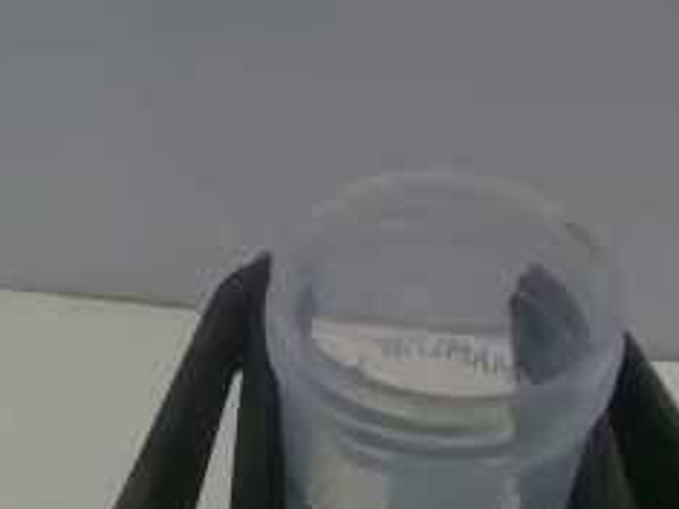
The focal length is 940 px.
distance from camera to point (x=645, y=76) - 33 cm
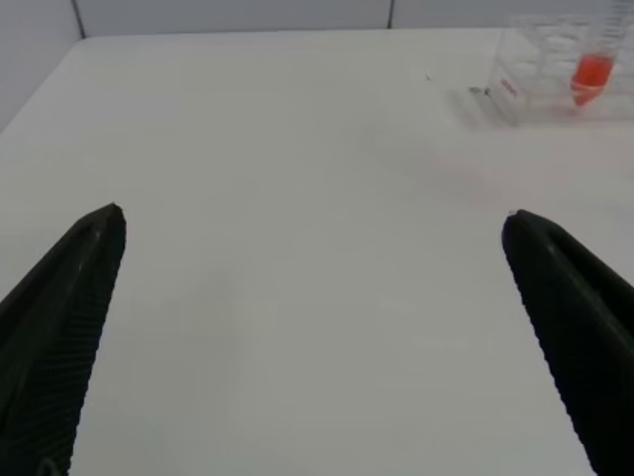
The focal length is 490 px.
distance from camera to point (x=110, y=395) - 25 cm
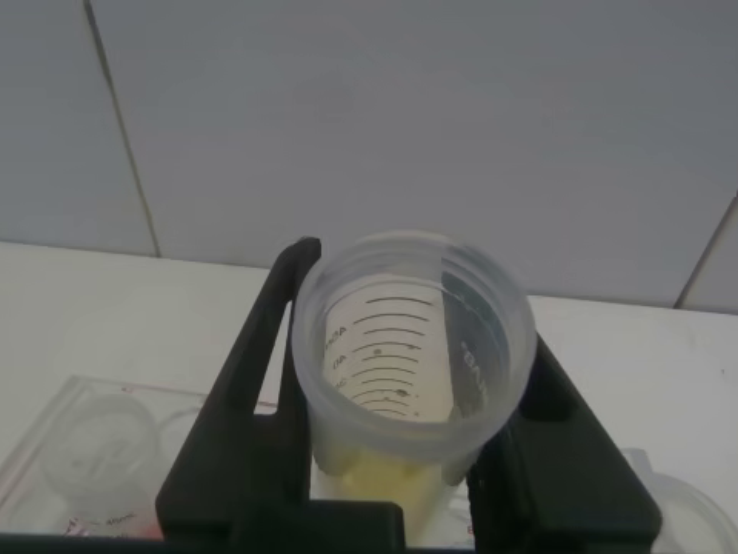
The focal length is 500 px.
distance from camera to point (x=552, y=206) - 34 cm
